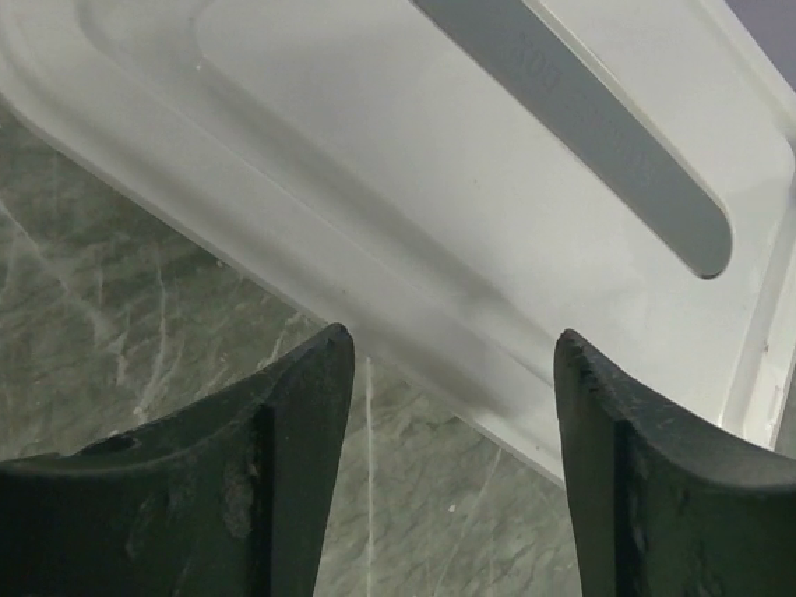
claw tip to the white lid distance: 9 centimeters
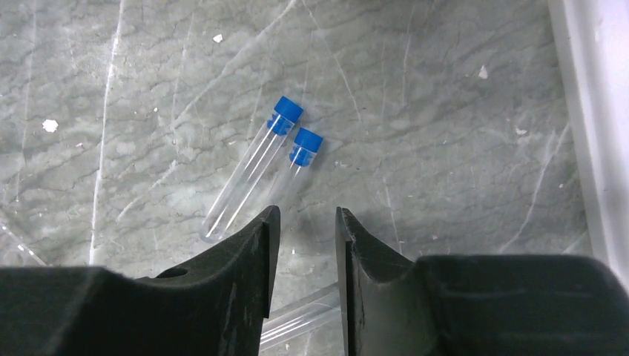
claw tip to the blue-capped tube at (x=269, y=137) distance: 5 centimeters
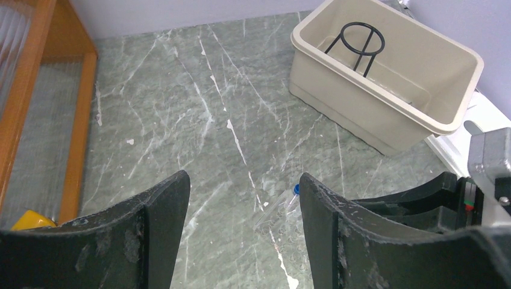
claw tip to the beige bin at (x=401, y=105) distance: 32 centimeters
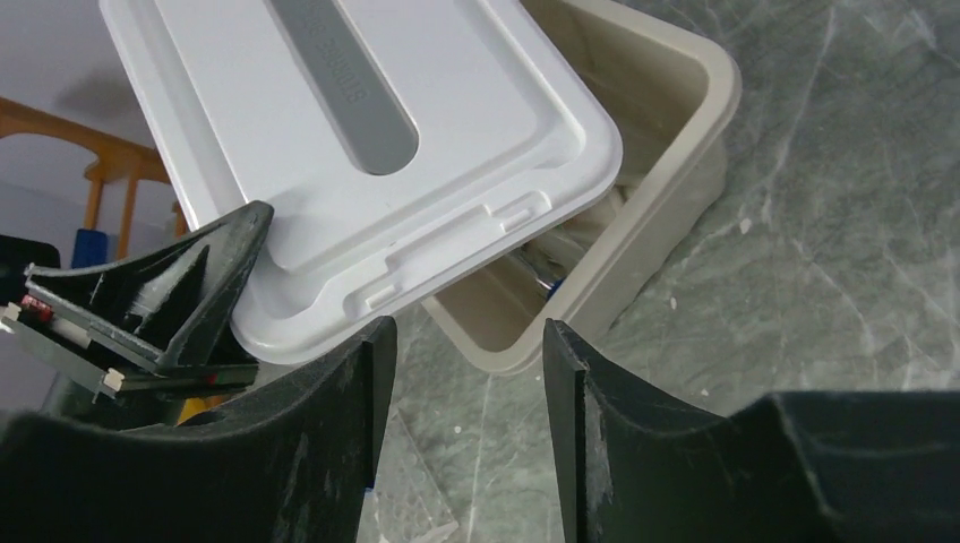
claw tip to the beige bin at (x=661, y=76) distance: 23 centimeters
